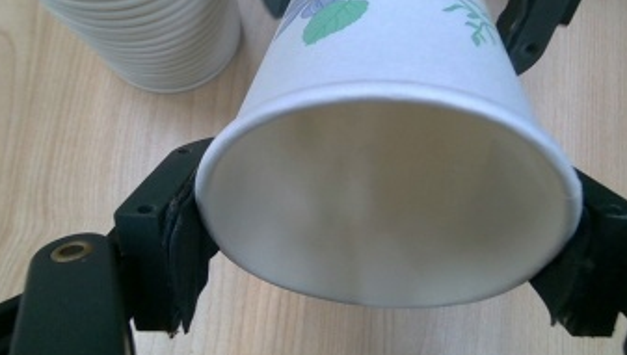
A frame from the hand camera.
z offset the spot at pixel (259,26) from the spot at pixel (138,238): 13.9 cm
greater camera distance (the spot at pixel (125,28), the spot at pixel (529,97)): the spot at pixel (529,97)
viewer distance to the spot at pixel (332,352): 19.3 cm
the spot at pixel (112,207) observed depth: 19.3 cm
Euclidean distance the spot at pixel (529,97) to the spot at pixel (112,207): 22.3 cm
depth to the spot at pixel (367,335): 19.6 cm
